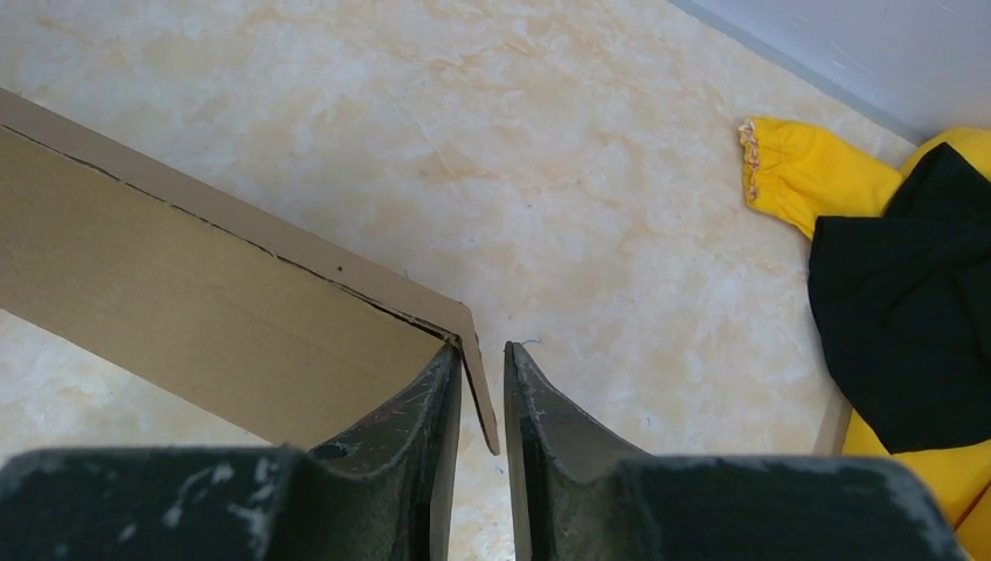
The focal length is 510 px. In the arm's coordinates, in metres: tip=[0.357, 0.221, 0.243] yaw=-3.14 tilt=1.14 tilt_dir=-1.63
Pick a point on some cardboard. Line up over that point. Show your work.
Cardboard: at (249, 316)
Where the gripper would land: (447, 394)
Gap right in the image ~ -0.078 m
Gap up in the image ~ 0.016 m
Image right, in the arm's axes = (cos(yaw), sin(yaw)) = (cos(-3.14), sin(-3.14)) = (-1.000, -0.002)
Image up, in the arm's axes = (-sin(yaw), cos(yaw)) = (0.002, -1.000)
Move = gap right * image right + gap up * image up = -0.078 * (-1.000, -0.002) + 0.016 * (0.002, -1.000) = (0.078, -0.016) m
Target = tip + move = (0.357, 0.221) + (0.078, -0.016) = (0.435, 0.205) m
Length of the move = sqrt(0.078**2 + (-0.016)**2) = 0.080 m
Already lined up (within 0.02 m)? 0.080 >= 0.02, so no
